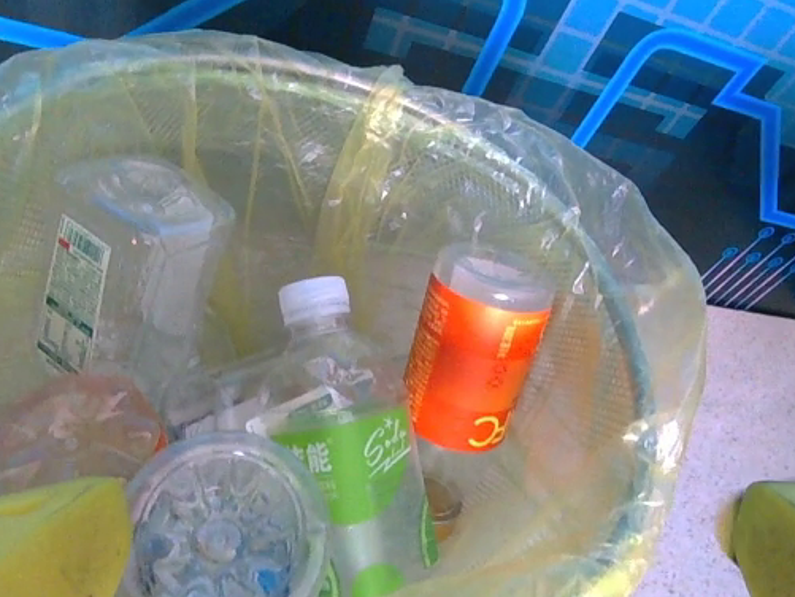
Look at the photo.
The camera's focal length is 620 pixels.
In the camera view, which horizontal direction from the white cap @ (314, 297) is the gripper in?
right

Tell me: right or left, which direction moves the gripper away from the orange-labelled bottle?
left

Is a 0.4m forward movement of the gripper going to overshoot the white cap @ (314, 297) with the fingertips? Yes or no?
yes

